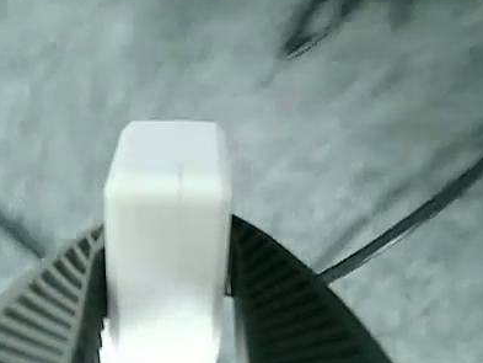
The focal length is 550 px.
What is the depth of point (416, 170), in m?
0.207
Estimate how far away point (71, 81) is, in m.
0.212
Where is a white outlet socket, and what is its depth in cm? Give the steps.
Pixel: (167, 196)
Endpoints: (106, 258), (226, 258)
Apparent span = 226 - 106 = 120 px
Actual span: about 2.3 cm
Depth = focal length * actual span / apparent span = 550 * 2.3 / 120 = 10.5 cm
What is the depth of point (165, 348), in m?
0.111
